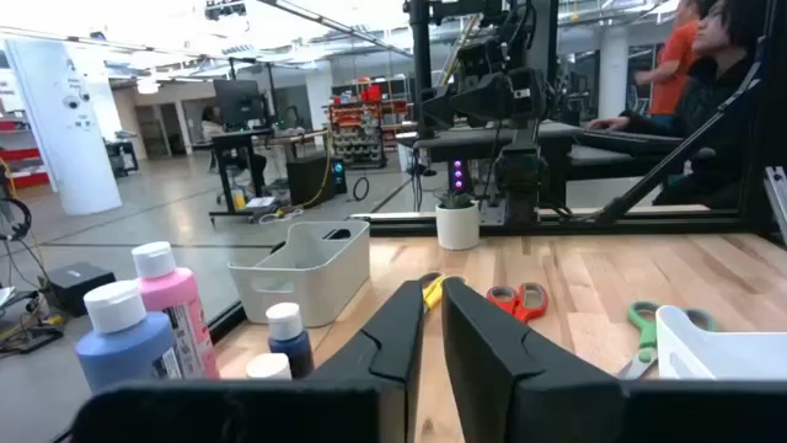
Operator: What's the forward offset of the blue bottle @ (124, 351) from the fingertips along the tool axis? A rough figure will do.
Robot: About 0.09 m
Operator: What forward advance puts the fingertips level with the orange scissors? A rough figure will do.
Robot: About 0.33 m
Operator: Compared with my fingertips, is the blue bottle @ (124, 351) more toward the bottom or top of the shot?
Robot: Bottom
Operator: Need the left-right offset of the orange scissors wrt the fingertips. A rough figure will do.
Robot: Right: 0.14 m
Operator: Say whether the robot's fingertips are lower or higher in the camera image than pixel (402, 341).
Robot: Higher
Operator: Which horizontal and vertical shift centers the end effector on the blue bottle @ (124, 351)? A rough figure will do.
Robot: Left: 0.17 m, down: 0.09 m
